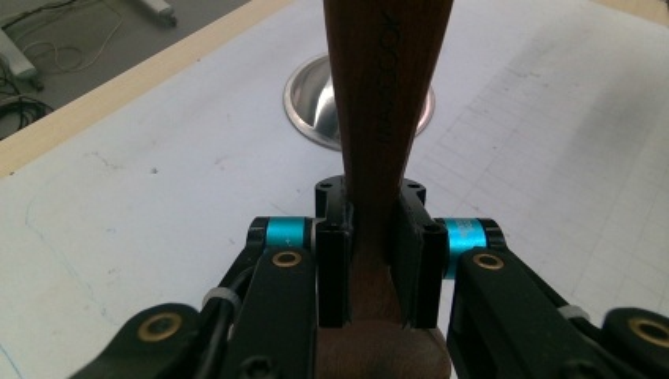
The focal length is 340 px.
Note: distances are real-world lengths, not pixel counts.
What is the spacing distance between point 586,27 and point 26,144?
61.2cm

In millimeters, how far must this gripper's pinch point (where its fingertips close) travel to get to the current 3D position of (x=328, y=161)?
189

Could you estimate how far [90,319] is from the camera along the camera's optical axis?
0.748ft

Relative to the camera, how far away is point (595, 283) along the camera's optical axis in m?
0.241

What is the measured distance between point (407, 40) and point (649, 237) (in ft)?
1.014

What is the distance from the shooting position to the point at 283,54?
0.380 meters

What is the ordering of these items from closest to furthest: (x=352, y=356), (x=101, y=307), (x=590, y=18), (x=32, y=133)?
(x=352, y=356), (x=101, y=307), (x=32, y=133), (x=590, y=18)

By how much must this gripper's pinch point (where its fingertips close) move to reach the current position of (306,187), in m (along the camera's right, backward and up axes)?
(-0.033, -0.172, 0.009)

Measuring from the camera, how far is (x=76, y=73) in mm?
1333

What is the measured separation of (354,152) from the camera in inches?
3.16

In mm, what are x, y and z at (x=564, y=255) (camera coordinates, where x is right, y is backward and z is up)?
(170, -252, -49)

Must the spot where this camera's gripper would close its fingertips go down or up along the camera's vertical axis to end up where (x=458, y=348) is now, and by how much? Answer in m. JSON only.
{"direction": "down", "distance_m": 0.026}

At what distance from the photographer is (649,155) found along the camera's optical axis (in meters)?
0.303

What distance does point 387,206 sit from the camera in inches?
3.52

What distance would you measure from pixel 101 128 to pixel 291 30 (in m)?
0.229

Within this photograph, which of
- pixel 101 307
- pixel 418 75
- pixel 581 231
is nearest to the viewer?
pixel 418 75

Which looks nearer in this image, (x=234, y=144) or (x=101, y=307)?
(x=101, y=307)

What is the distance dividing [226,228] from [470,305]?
229 mm

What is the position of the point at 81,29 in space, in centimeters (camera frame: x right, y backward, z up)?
(-110.8, -148.6, 70.1)

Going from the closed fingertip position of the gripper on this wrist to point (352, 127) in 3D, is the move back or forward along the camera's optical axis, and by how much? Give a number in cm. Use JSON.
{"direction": "back", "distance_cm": 3.9}

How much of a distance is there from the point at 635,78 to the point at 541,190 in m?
0.202

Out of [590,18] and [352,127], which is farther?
[590,18]

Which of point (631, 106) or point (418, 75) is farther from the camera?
point (631, 106)

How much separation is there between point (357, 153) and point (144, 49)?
164.9 centimetres

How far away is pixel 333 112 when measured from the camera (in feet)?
1.060

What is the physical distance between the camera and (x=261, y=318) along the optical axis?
0.052 metres

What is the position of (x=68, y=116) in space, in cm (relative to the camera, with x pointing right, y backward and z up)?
(-25.9, -33.1, 7.1)
